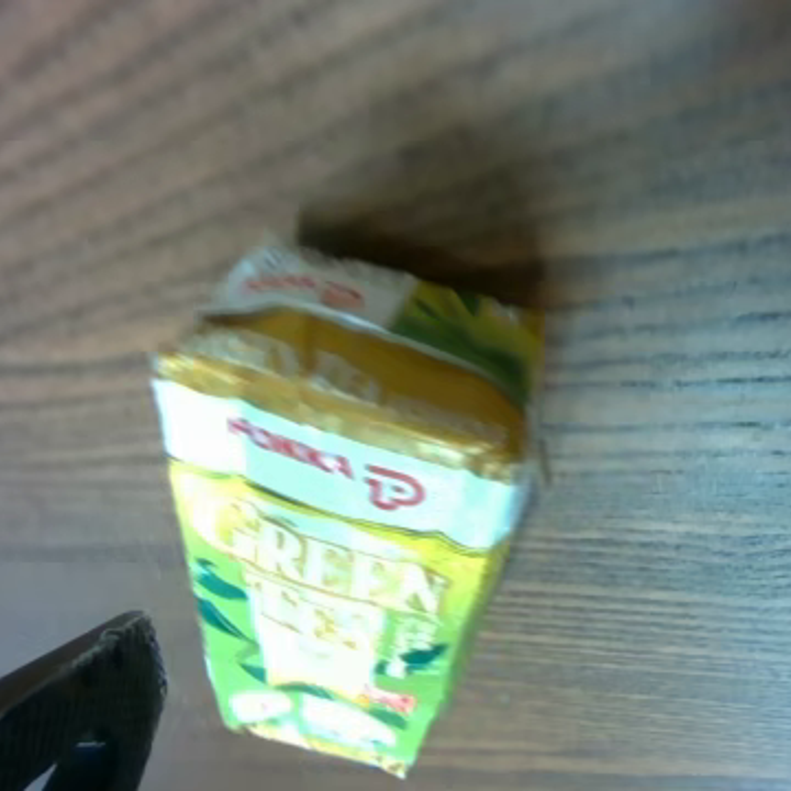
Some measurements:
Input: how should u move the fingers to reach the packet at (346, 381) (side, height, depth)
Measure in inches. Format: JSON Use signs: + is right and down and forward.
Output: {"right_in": -0.9, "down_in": -1.2, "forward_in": 0.7}
